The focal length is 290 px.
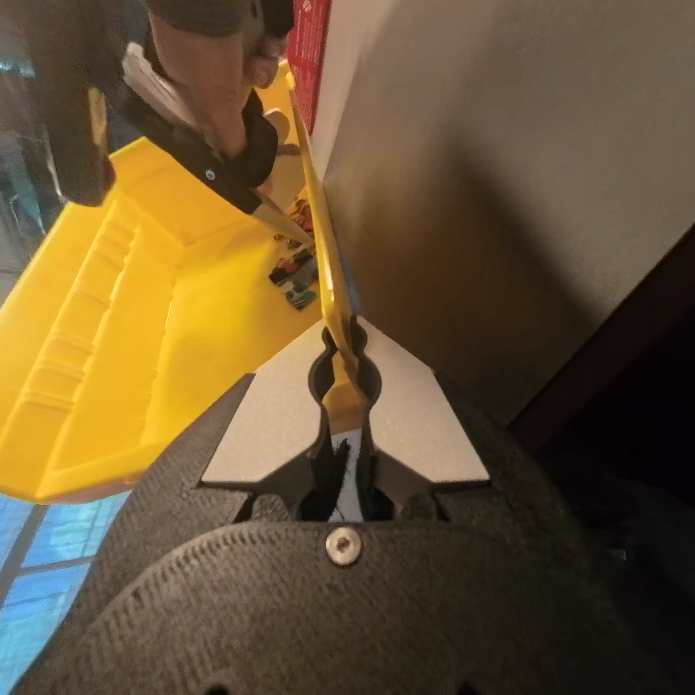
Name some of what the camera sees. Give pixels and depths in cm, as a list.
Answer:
- yellow plastic bin [113, 338]: 23.3 cm
- red box [310, 56]: 33.5 cm

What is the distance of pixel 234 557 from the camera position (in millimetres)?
49

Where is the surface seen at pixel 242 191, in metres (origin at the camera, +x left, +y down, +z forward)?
(0.073, -0.109, 0.203)

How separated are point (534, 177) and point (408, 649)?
12.3cm

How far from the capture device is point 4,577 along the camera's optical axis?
1.933 m

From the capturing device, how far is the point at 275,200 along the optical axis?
0.743 feet

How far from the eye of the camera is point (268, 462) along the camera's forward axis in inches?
2.67

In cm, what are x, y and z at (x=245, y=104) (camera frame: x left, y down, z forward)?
(7.1, -16.9, 20.3)

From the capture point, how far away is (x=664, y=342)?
0.093 meters

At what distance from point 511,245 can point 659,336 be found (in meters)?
0.048

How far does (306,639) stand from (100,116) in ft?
0.893

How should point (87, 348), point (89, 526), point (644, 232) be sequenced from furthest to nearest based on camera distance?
point (89, 526) > point (87, 348) > point (644, 232)

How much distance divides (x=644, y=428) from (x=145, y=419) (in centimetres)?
30.3

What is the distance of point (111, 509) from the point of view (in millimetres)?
2372

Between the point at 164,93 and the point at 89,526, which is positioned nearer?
the point at 164,93

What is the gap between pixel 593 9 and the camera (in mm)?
80

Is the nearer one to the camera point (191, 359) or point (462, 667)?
point (462, 667)

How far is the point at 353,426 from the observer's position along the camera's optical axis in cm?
16.0
